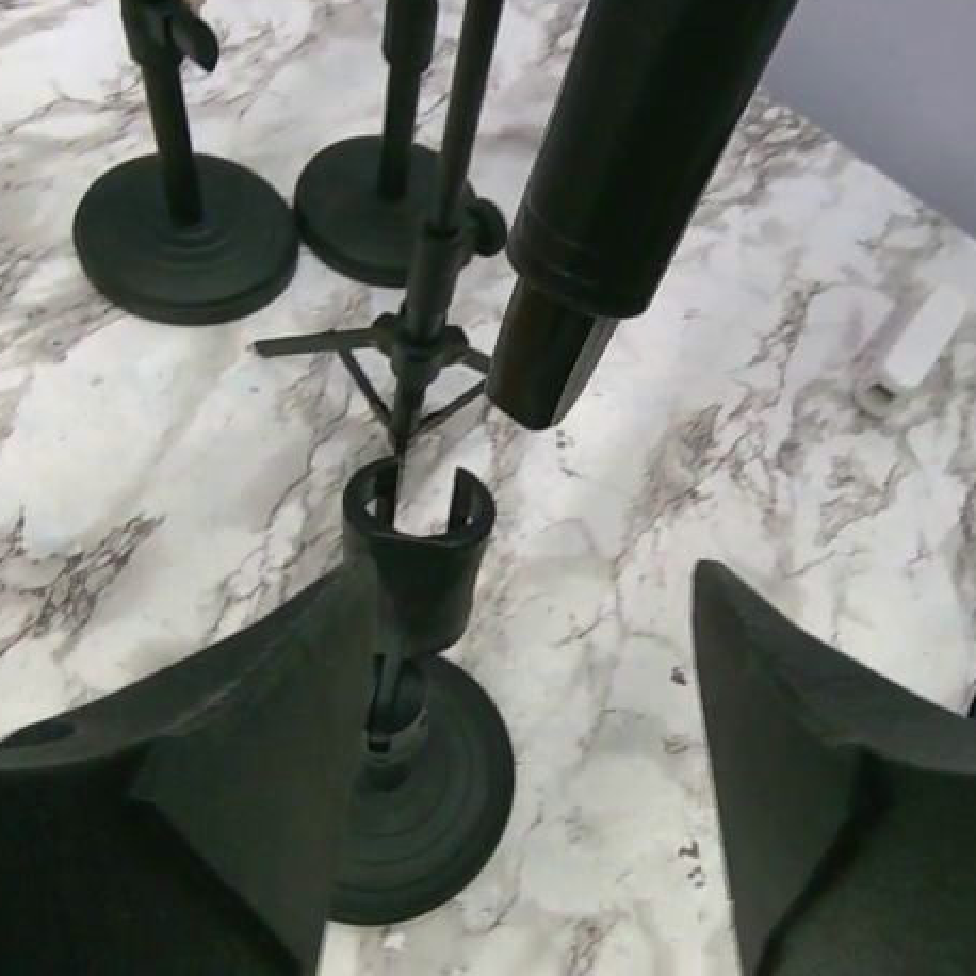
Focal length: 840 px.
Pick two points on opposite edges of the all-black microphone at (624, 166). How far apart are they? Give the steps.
Physical span ≈ 3.0 cm
Endpoints: (548, 129), (695, 202)
Span in the image = sqrt((695 - 548)^2 + (202 - 129)^2) = 164 px
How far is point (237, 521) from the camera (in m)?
0.39
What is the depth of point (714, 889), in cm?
37.2
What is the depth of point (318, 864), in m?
0.11
